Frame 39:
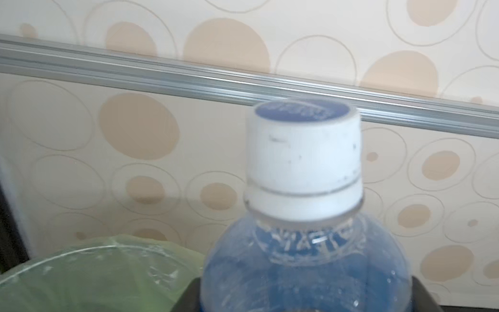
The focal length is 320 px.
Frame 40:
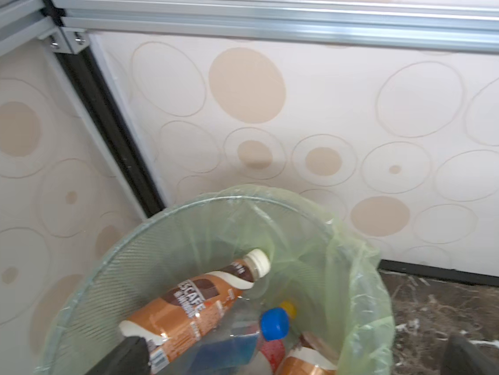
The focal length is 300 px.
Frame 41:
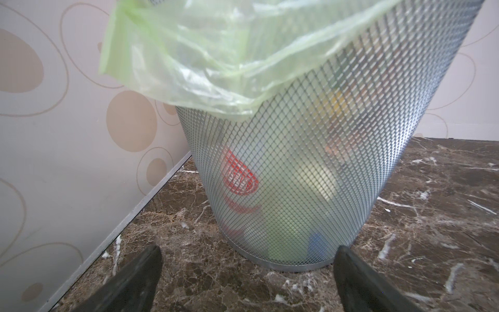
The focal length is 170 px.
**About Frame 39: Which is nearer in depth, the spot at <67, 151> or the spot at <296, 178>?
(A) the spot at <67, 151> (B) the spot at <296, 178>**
(B)

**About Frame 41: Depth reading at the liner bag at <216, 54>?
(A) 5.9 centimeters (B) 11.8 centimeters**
(A)

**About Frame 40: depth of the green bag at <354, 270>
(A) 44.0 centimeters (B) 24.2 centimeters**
(B)

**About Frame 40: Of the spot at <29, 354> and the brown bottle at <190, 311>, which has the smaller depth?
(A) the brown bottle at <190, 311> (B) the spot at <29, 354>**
(A)

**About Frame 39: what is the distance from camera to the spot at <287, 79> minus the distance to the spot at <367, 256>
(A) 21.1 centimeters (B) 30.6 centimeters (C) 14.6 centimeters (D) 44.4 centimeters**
(B)

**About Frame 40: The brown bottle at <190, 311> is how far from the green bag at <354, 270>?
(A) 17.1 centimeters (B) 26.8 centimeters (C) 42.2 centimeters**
(A)

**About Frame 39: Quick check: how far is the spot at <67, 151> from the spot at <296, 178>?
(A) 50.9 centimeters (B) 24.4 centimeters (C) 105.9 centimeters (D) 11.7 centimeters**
(A)

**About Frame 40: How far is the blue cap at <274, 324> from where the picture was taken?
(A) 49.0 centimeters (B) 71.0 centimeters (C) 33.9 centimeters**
(C)

